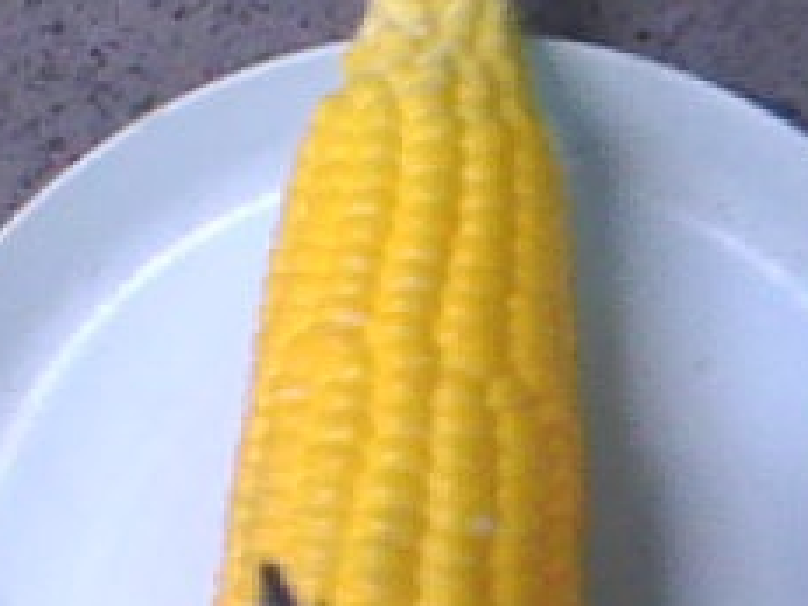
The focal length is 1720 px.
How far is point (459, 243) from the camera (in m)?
0.22
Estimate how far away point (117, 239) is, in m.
0.28
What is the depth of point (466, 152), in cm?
21.9
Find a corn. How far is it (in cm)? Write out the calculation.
Pixel: (407, 481)
Endpoints: (233, 524), (578, 555)
Size in pixels = √((578 − 233)² + (555 − 524)²) = 346 px
Actual size ≈ 4.4 cm
Distance = focal length × actual size / size in pixels = 1720 × 4.4 / 346 = 21.9 cm
